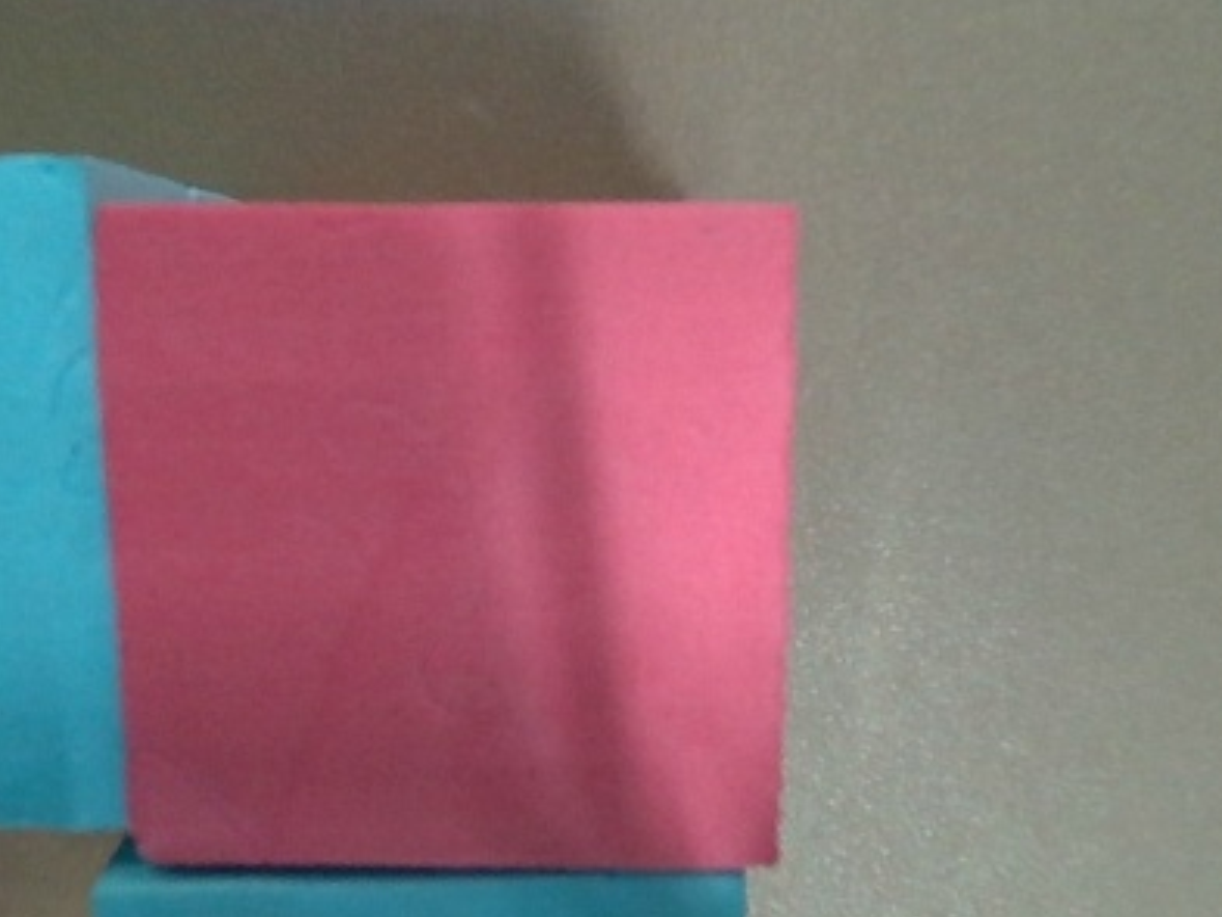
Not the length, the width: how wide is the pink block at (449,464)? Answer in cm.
Best guess: 5.5 centimeters.
